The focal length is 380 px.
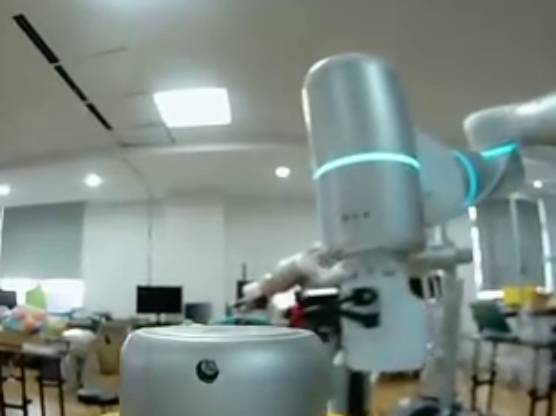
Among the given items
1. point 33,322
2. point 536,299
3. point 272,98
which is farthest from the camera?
point 536,299

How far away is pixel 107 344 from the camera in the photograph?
2.971 m

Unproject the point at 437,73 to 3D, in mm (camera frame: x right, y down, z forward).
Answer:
(1290, -1099, 2769)

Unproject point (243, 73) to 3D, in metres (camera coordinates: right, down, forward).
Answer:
(-0.238, -1.033, 2.796)

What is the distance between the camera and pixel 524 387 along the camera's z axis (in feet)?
8.621

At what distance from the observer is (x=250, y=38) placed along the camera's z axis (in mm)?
2407

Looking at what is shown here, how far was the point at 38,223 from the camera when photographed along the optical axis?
15.000ft

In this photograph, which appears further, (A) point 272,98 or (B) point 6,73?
(A) point 272,98

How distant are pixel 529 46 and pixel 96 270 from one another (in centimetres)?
523.2

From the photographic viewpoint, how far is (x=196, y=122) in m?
3.438

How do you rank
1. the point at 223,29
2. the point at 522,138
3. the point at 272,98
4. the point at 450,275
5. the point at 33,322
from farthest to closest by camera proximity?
the point at 272,98
the point at 223,29
the point at 450,275
the point at 33,322
the point at 522,138

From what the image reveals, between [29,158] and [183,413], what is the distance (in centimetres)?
457.0

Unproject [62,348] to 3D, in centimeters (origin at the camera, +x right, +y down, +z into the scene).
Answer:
(-108.4, 69.6, 162.6)

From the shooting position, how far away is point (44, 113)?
2.881 metres

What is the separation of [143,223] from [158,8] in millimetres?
3287

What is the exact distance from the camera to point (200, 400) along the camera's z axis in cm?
6.6

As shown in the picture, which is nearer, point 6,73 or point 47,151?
point 6,73

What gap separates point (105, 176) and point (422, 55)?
141.89 inches

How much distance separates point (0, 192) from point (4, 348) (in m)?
3.651

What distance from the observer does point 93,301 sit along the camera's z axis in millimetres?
4421

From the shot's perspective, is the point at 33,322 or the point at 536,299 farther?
the point at 536,299

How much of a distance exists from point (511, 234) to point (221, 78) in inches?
155.30

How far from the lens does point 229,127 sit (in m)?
3.665
